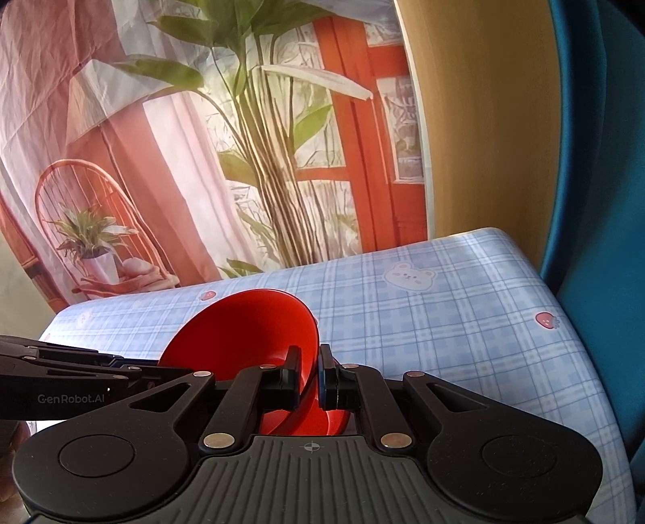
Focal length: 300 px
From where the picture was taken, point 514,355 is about 22.7 centimeters away.
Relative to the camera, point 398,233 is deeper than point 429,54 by 14.2 centimeters.
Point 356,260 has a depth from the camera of 42.2 centimeters.
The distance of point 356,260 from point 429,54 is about 31.6 centimeters.
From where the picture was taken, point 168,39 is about 29.2 centimeters away.
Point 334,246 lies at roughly 48.4 centimeters from the camera.
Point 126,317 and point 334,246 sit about 38.3 centimeters from each other.
